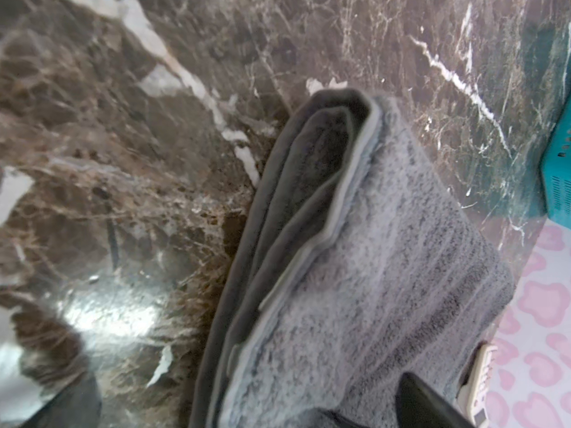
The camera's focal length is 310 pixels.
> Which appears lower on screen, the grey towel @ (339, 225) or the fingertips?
The fingertips
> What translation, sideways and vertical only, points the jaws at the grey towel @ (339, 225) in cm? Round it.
Right by 3 cm; up by 4 cm
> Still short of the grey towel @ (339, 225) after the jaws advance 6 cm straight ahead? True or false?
False
